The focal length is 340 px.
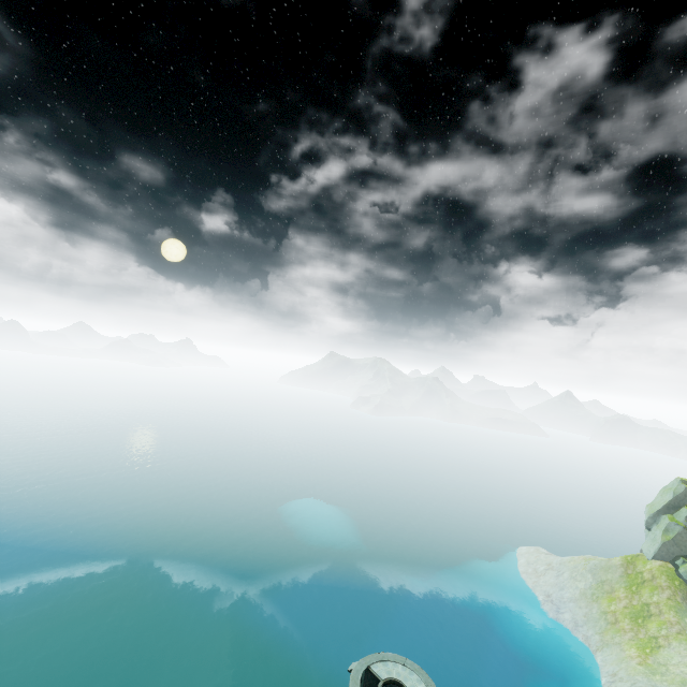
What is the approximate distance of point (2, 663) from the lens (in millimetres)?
49719

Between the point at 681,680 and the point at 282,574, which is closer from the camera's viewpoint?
the point at 681,680

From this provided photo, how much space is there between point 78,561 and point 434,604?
7042cm

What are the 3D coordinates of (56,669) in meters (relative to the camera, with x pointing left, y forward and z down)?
(42.35, 50.66, 48.04)

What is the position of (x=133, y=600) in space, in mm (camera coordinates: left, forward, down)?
(38165, 62469, 46754)

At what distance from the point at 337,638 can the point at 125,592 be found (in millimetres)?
39987

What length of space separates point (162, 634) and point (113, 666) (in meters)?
7.60

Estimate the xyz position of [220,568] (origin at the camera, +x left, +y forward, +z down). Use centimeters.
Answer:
(2670, 7462, 4886)

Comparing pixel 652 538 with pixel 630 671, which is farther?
pixel 652 538

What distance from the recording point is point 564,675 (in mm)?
51906

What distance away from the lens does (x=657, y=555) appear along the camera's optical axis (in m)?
59.0

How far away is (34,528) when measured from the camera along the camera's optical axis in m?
75.8

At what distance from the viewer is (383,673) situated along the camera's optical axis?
1075 inches

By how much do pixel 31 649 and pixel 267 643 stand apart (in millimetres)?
35361

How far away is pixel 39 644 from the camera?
52.9 meters

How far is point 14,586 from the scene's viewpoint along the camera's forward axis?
61188mm

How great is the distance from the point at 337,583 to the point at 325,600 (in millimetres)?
4772

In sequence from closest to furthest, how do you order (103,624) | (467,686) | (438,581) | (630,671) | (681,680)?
(681,680), (630,671), (467,686), (103,624), (438,581)

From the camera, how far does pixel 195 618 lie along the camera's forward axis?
6044 cm

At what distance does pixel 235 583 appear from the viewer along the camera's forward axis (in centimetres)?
7050

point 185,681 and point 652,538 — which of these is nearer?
point 185,681

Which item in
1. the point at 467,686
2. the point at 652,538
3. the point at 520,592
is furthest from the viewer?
the point at 520,592

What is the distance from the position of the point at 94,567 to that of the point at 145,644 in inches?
860
